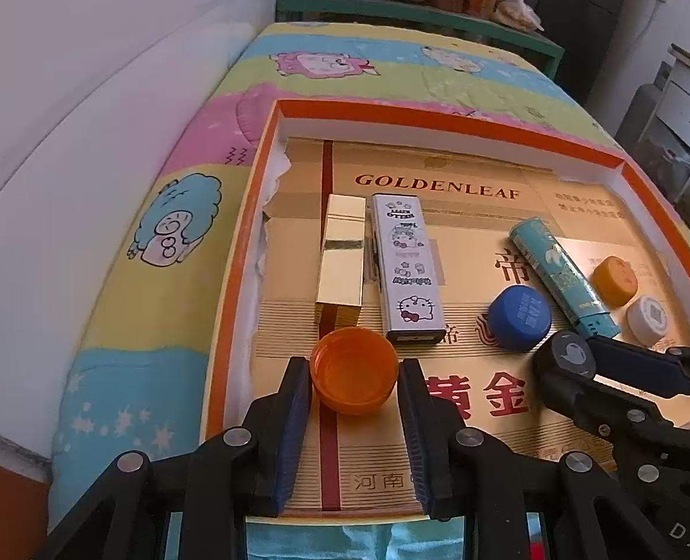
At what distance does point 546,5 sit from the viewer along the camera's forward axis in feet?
4.154

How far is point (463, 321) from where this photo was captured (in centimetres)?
15.8

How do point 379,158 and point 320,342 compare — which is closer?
point 320,342

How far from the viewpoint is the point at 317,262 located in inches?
6.70

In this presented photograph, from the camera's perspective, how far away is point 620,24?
1.287 m

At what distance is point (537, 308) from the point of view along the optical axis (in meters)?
0.148

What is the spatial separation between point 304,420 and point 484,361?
3.32 inches

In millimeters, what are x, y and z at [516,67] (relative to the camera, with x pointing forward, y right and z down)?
(488, 289, -361)

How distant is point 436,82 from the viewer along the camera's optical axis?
1.165 feet

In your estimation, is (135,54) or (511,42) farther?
(511,42)

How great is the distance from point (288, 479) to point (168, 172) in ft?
0.694

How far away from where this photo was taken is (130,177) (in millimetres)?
185

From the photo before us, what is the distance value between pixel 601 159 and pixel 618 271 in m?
0.136

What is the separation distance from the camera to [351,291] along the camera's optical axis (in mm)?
142

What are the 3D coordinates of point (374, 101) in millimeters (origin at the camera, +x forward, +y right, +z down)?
(302, 26, -163)

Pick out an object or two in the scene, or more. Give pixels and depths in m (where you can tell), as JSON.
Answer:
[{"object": "white wall", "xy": [41, 78]}, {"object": "blue cap", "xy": [520, 316], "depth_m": 0.146}, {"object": "white cap", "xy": [649, 320], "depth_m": 0.152}, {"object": "teal lighter", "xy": [561, 278], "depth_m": 0.165}, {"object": "cartoon-print bedsheet", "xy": [176, 202], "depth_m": 0.192}, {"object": "upturned orange cap", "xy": [355, 377], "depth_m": 0.126}]

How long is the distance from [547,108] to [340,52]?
27.7 cm

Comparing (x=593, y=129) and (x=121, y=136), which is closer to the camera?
(x=121, y=136)
